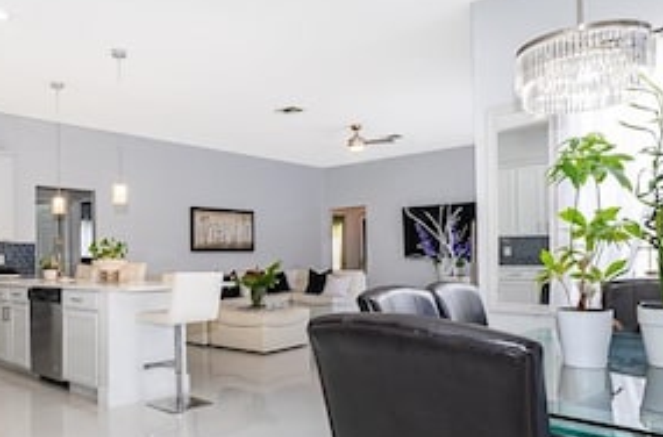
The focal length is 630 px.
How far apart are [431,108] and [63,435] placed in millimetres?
5298

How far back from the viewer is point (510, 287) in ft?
13.9

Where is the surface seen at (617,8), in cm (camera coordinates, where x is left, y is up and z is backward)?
(-150, 111, -390)

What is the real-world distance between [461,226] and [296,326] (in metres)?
3.68

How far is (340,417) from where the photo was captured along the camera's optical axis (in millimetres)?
1354

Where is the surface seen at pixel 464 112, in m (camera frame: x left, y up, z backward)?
(-1.43, 1.16, -7.78)

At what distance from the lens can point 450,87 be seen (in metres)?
6.56

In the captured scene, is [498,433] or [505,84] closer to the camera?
[498,433]

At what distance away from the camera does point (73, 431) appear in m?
3.72

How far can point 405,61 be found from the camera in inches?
222

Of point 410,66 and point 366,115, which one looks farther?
point 366,115

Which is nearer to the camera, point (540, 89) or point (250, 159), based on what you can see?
point (540, 89)

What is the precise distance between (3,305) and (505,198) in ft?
14.6

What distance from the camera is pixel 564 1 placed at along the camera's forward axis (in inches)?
159

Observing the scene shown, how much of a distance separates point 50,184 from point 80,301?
3.06 m

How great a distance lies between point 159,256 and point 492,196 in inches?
212

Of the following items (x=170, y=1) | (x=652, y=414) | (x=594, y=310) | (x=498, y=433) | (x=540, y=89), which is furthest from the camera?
(x=170, y=1)

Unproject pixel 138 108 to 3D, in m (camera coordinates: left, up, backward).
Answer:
(2.15, 1.19, -6.84)

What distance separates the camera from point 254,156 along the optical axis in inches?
401

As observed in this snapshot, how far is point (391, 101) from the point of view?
7.03m

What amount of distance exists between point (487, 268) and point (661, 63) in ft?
4.74

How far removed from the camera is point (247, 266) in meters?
9.95

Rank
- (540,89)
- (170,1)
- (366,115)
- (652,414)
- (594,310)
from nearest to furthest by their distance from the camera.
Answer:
(652,414)
(594,310)
(540,89)
(170,1)
(366,115)
